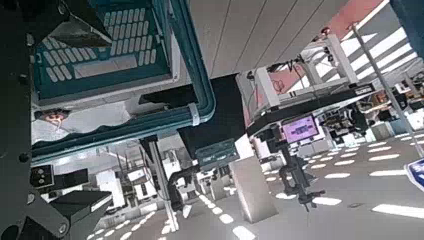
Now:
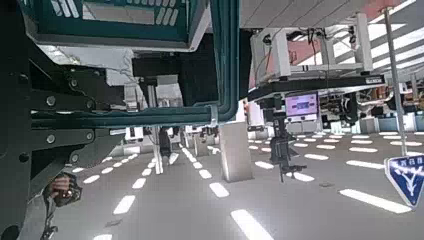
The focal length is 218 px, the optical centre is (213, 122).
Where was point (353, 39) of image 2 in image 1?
[331, 58]
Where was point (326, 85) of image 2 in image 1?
[319, 105]
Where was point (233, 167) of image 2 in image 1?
[253, 205]
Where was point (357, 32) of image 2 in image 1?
[332, 51]
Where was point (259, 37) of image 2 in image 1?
[243, 75]
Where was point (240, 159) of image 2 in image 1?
[259, 195]
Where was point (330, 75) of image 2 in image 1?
[320, 94]
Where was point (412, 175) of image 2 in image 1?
out of view
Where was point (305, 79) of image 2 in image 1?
[296, 104]
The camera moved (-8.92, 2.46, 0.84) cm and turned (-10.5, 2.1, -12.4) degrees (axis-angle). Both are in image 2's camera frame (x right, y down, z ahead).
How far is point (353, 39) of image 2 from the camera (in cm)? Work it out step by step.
In image 1: (331, 58)
Lens distortion: small
With the camera's turn undone = (331, 58) rotated by (10.5, -2.1, 12.4) degrees = (344, 42)
Shift in x = 344 − 353 = -9 px, too small to triangulate
Estimated depth ≈ 211.8 cm
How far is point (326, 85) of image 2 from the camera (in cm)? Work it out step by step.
In image 1: (319, 105)
Lens distortion: small
With the camera's turn undone = (319, 105) rotated by (10.5, -2.1, 12.4) degrees = (317, 88)
Shift in x = 317 − 326 = -9 px, too small to triangulate
Estimated depth ≈ 202.1 cm
